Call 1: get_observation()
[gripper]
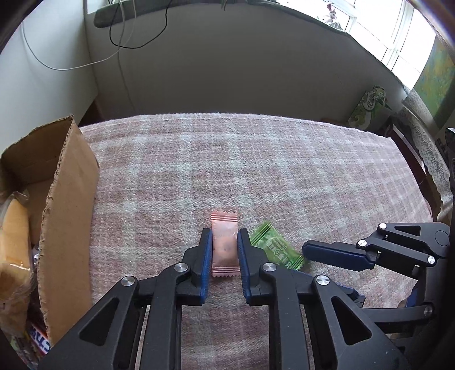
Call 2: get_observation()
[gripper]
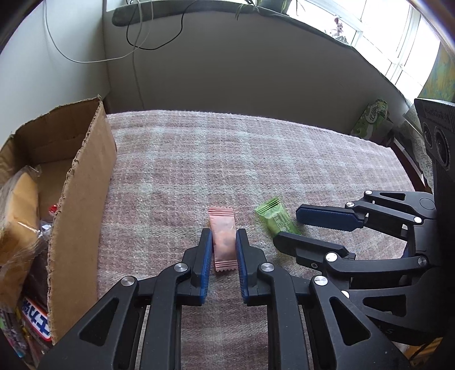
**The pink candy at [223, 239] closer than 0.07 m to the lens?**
no

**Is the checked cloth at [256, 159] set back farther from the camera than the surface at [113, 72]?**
no

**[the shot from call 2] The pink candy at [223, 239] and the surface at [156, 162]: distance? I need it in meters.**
That's roughly 0.094 m.

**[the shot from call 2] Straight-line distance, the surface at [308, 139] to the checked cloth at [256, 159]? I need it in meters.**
~0.102 m

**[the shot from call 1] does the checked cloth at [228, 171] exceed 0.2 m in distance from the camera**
no

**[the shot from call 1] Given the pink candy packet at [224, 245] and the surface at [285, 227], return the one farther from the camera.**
The surface at [285, 227], by depth.

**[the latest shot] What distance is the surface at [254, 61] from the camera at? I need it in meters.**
Close to 0.449 m.

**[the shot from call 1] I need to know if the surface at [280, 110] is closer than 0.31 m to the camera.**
no

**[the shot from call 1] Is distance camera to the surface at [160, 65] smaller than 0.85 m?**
yes

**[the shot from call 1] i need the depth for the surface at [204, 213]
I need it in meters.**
Close to 0.135 m.

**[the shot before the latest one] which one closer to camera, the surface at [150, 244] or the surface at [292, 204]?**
Looks like the surface at [150, 244].

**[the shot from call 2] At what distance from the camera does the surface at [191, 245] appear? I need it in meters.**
The depth is 0.121 m.

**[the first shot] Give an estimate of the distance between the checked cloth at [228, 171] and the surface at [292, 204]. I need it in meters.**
I'd say 0.067 m.

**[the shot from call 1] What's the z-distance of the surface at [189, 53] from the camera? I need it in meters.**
Close to 0.395 m.

